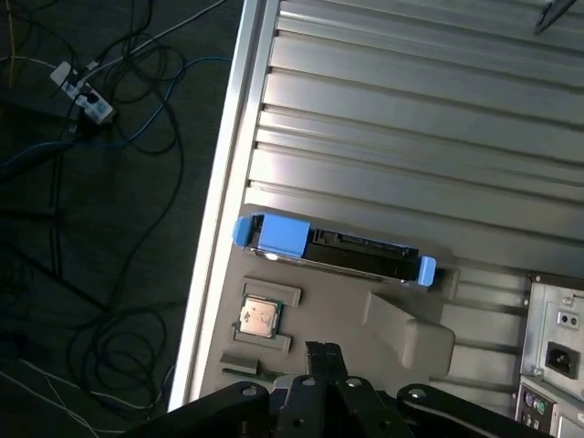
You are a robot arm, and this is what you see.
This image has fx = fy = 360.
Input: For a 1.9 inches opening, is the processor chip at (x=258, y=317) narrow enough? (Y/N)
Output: Y
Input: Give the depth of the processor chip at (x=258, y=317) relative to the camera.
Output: 33.8 centimetres
